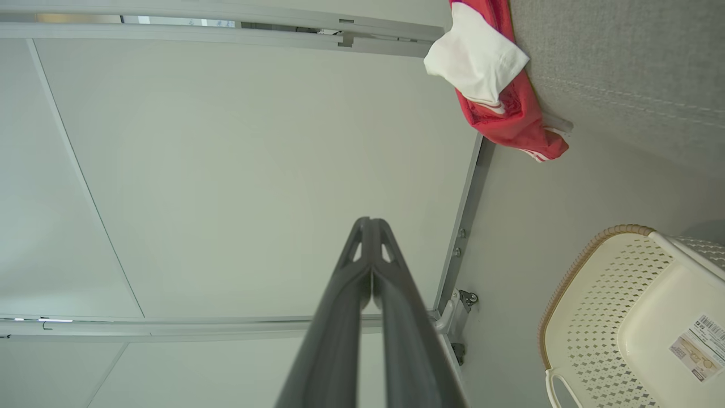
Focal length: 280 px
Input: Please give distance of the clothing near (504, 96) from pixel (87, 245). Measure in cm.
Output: About 124.5 cm.
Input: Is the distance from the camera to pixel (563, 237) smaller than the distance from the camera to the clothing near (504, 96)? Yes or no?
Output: No.
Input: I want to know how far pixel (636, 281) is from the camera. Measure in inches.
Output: About 15.6 in.
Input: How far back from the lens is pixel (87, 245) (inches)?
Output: About 34.9 in.
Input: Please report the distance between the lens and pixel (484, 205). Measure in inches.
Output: About 35.5 in.
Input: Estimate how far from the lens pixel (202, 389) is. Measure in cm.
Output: About 79.2 cm.
